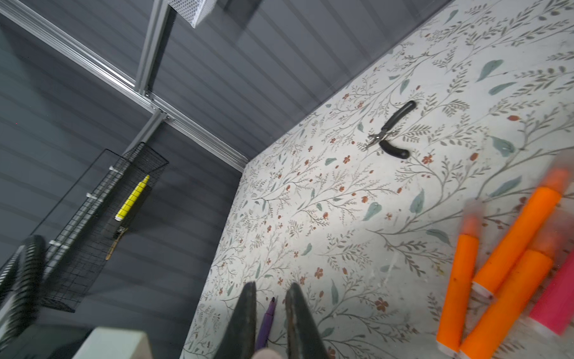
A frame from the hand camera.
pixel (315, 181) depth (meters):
0.46
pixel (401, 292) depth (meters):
0.24
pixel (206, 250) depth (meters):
0.73
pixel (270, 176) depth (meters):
0.66
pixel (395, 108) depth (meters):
0.38
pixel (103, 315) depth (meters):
0.51
